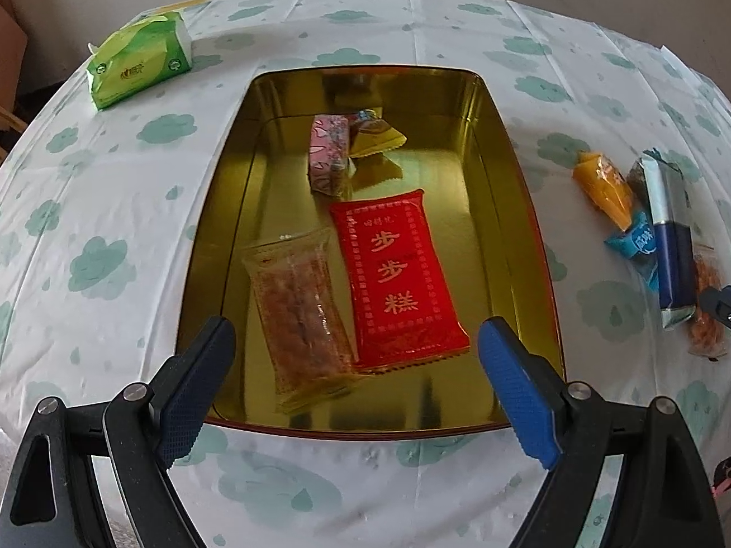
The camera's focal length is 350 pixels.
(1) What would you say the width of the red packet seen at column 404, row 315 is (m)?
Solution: Width-wise, the red packet seen at column 404, row 315 comes in at 0.05 meters.
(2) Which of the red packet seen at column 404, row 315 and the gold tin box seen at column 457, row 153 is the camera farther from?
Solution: Depth comparison of the red packet seen at column 404, row 315 and the gold tin box seen at column 457, row 153: the farther is the gold tin box.
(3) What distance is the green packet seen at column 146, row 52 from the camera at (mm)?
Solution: The camera is separated from the green packet seen at column 146, row 52 by 302 millimeters.
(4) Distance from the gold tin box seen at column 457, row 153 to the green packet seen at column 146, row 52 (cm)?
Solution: The estimated distance from the gold tin box seen at column 457, row 153 to the green packet seen at column 146, row 52 is 35 centimeters.
